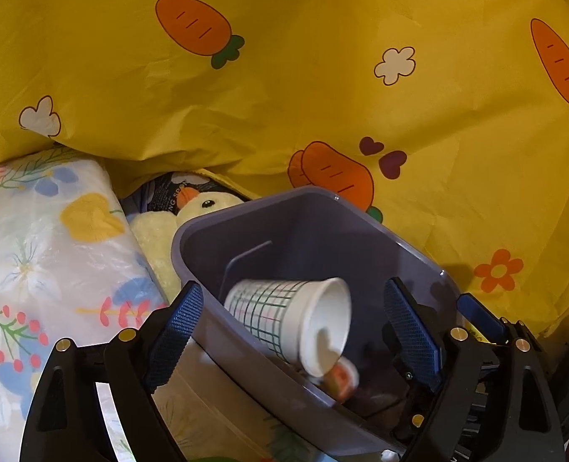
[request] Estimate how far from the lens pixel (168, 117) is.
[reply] Approx. 35.8 centimetres.
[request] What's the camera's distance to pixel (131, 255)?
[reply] Approx. 21.7 centimetres.
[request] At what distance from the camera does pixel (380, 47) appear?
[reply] Approx. 28.2 centimetres.
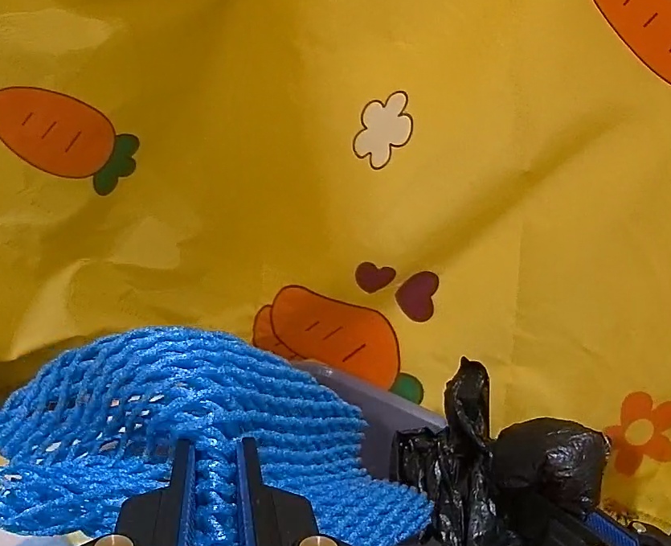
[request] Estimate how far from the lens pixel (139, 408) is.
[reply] Approx. 12.0 centimetres.
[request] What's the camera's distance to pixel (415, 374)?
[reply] Approx. 47.6 centimetres.
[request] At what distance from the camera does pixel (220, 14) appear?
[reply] Approx. 45.0 centimetres.
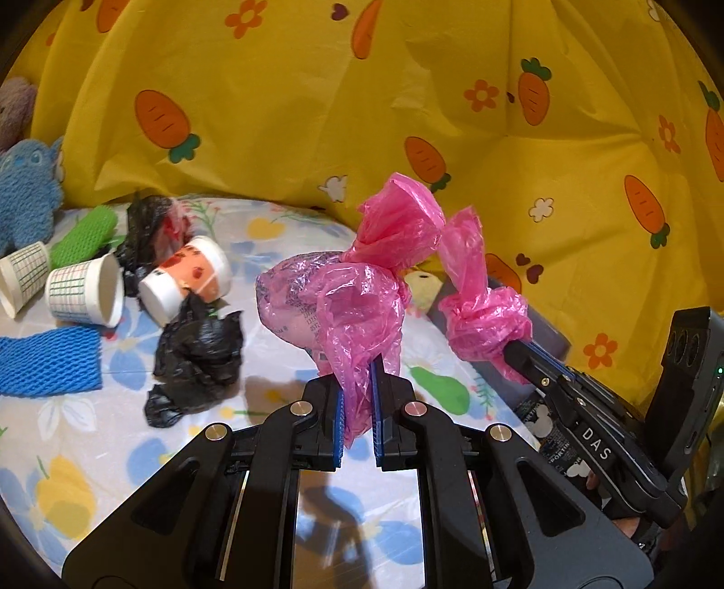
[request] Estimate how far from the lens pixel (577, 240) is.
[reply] Approx. 45.8 centimetres.
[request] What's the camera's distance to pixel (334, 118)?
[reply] Approx. 37.4 centimetres.
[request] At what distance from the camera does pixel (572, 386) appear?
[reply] Approx. 11.2 centimetres.
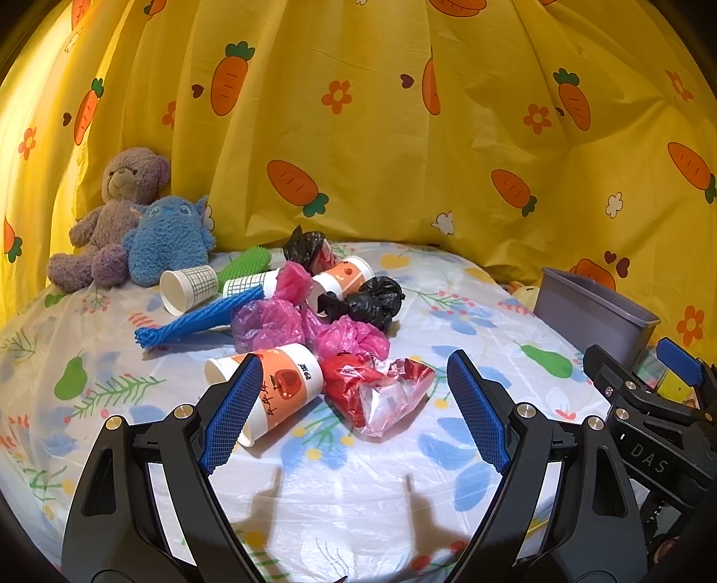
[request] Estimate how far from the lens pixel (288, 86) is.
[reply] Approx. 46.9 centimetres.
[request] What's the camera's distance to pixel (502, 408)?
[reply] Approx. 7.3 centimetres.
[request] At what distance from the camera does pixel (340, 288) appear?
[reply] Approx. 34.4 centimetres.
